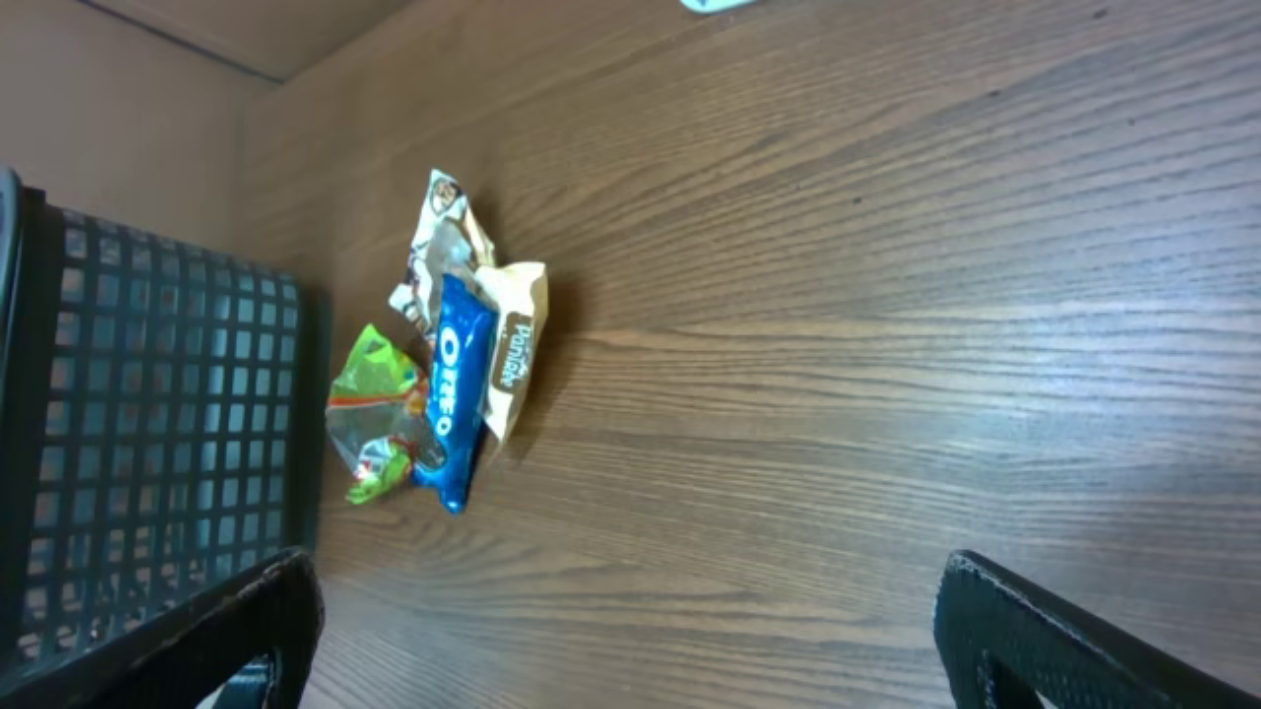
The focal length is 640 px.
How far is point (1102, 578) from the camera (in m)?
0.282
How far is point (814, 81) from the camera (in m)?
0.391
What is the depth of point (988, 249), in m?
0.323
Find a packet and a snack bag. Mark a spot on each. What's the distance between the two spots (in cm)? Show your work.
Packet: pixel (465, 327), depth ≈ 47.3 cm
Snack bag: pixel (454, 249), depth ≈ 52.1 cm
Gap in the image plane ≈ 6.9 cm
Depth gap = 52.1 - 47.3 = 4.8 cm
Total distance = sqrt(gap in the image plane^2 + depth gap^2) = sqrt(6.9^2 + 4.8^2) = 8.4 cm
